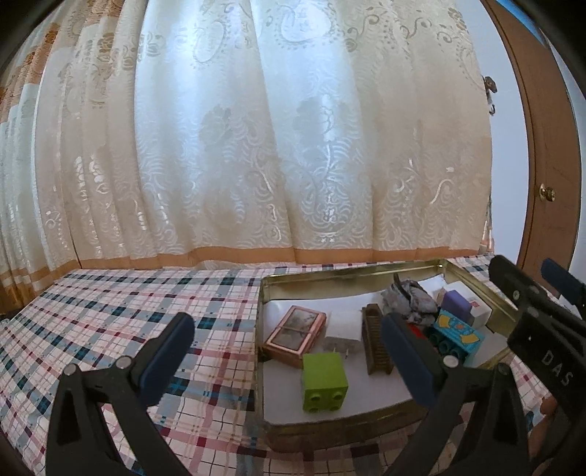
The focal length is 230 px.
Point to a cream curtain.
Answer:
[256,147]

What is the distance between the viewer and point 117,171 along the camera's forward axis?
337 mm

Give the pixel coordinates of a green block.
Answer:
(324, 381)

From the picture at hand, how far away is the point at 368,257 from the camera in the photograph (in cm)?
41.2

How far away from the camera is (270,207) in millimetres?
376

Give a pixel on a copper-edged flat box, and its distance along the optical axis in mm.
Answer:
(295,335), 213 mm

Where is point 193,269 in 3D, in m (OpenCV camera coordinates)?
(-0.187, 0.038, 0.425)

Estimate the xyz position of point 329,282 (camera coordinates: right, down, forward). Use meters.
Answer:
(0.056, 0.042, 0.290)

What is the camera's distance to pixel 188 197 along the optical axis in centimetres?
39.8

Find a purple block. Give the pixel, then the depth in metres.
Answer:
(456, 304), 0.202 metres

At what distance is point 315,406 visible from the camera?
137 millimetres

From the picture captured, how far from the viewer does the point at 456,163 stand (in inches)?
12.36

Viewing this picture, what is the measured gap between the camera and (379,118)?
12.53 inches

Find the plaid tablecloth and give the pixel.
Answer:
[128,315]

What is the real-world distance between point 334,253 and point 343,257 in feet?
0.066

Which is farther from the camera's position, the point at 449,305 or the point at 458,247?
the point at 458,247

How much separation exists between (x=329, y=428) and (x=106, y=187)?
555mm

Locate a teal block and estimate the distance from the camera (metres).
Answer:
(456,335), 0.162 metres

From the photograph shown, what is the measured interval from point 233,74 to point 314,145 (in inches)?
7.39

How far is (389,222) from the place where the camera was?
1.262ft

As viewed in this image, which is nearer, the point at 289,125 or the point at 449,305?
the point at 449,305

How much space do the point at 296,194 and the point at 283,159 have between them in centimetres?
6.4

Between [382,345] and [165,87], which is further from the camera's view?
[165,87]
